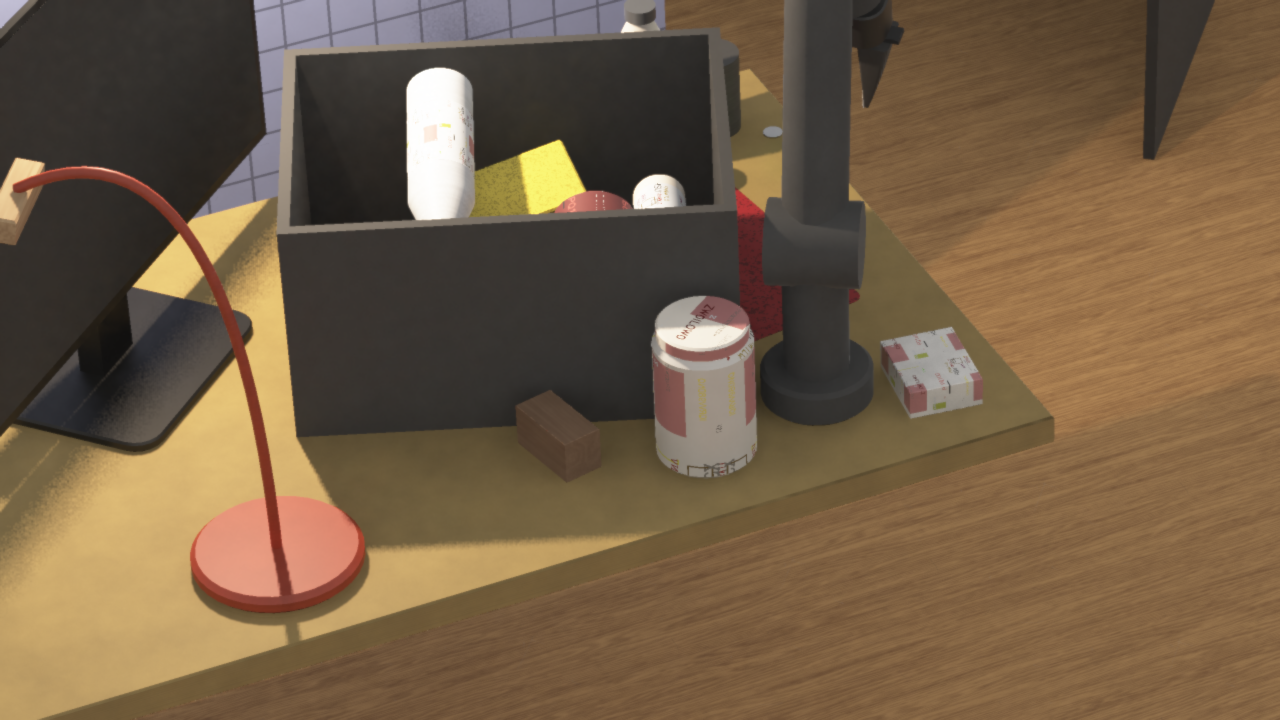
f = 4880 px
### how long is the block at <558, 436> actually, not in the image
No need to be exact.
0.1 m

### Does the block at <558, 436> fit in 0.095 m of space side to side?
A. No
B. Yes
B

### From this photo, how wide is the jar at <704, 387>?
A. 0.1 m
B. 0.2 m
A

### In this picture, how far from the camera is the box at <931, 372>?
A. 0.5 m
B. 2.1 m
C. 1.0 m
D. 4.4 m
D

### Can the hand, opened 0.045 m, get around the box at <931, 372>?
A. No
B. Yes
A

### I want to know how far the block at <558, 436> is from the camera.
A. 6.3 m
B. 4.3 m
B

